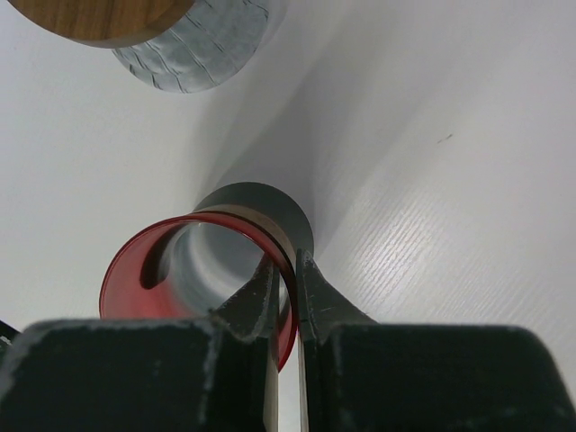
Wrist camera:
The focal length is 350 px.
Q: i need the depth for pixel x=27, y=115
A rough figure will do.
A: ~260 millimetres.
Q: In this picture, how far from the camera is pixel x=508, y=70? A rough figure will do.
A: ~213 millimetres.
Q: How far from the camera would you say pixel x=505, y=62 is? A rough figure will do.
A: ~212 millimetres.
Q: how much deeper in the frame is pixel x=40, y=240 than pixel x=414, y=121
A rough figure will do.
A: ~53 millimetres.
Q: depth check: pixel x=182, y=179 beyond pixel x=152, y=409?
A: Yep.
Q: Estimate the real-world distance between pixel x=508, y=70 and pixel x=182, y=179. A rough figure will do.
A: ~224 millimetres.
